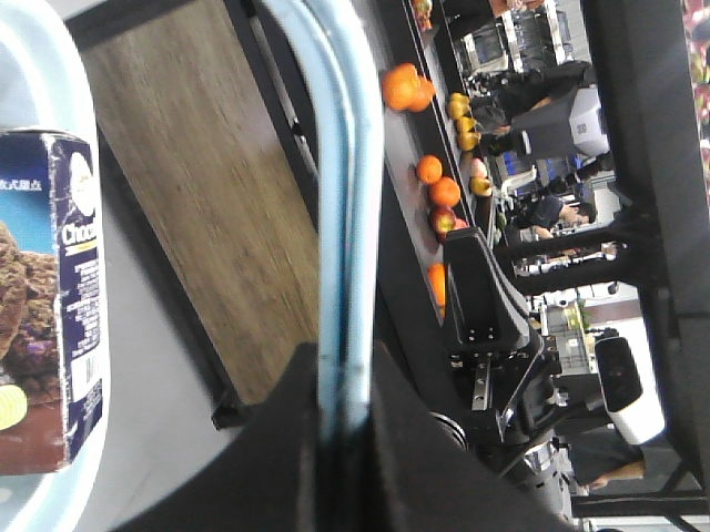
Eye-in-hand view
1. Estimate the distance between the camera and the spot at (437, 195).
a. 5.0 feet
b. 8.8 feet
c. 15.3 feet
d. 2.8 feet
a
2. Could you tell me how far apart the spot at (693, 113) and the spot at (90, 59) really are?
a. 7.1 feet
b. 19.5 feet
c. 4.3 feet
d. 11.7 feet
c
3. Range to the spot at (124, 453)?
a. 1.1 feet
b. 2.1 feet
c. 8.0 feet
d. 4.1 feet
d
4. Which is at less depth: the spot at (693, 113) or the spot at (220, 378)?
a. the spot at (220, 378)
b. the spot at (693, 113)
b
